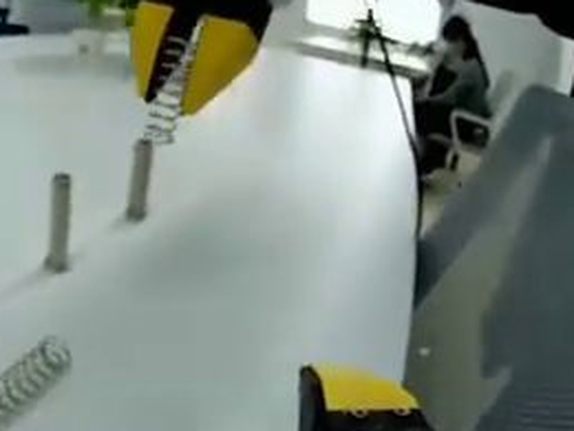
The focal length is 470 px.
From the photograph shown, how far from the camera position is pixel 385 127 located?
835 mm

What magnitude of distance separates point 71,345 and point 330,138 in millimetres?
527

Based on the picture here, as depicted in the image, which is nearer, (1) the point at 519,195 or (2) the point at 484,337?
(2) the point at 484,337

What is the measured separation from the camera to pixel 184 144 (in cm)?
51.4

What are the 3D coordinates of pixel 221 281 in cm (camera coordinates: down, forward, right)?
(4.1, 28.5, -3.9)

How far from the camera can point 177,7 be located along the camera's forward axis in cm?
20.3

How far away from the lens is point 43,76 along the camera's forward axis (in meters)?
0.734

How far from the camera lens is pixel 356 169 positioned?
0.558m

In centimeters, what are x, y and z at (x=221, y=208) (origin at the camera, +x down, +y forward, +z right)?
(-0.5, 38.0, -5.3)

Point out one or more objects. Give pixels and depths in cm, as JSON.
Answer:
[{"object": "loose spring", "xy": [18, 383], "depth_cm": 16.4}, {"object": "pins", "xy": [58, 224], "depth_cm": 23.4}]

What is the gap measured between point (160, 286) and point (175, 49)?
0.134m

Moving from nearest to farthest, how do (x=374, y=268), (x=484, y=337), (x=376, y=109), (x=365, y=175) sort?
1. (x=484, y=337)
2. (x=374, y=268)
3. (x=365, y=175)
4. (x=376, y=109)

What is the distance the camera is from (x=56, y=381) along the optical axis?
17.7 cm

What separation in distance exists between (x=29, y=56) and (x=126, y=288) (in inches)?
35.51

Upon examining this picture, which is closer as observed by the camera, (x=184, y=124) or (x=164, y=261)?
(x=164, y=261)

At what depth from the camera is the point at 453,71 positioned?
3522 mm

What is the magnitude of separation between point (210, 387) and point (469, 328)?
17.3cm

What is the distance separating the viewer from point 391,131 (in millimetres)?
803
